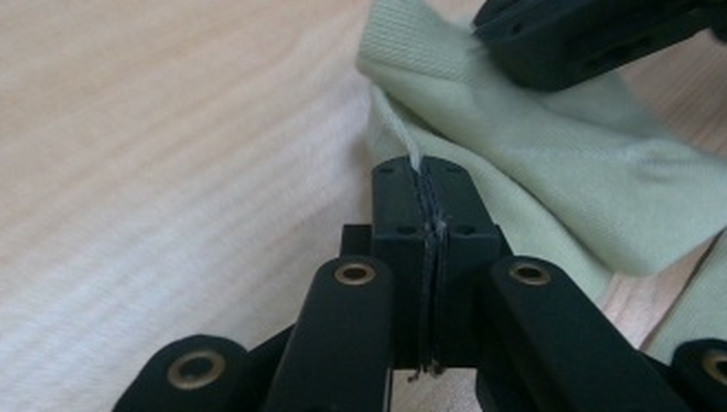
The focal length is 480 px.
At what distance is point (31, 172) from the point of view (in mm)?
126

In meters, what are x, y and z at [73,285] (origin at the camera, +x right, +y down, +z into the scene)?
(-0.069, 0.019, 0.115)

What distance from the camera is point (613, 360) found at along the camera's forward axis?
0.05 m

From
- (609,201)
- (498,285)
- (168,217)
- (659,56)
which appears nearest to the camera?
(498,285)

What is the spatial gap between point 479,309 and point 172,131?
10.0cm

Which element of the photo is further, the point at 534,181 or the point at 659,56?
the point at 659,56

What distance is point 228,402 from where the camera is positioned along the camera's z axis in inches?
2.05

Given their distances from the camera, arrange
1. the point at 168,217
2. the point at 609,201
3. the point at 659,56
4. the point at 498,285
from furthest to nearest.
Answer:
the point at 659,56 → the point at 168,217 → the point at 609,201 → the point at 498,285

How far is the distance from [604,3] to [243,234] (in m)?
0.09

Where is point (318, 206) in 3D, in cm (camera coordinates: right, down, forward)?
(-1.2, 0.0, 12.7)

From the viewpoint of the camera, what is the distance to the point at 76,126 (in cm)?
13.3

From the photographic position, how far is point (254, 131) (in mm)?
135

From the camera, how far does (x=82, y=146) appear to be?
0.13 m

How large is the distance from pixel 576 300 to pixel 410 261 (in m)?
0.03

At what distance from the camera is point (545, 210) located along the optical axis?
106 mm

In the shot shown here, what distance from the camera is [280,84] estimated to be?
0.14m

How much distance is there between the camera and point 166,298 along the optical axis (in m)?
0.12

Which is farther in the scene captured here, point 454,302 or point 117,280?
point 117,280

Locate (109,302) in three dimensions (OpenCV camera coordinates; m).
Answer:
(-0.060, 0.023, 0.114)

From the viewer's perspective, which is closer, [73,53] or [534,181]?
[534,181]

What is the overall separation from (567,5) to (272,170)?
82 millimetres

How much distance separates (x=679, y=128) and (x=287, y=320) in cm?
13.0
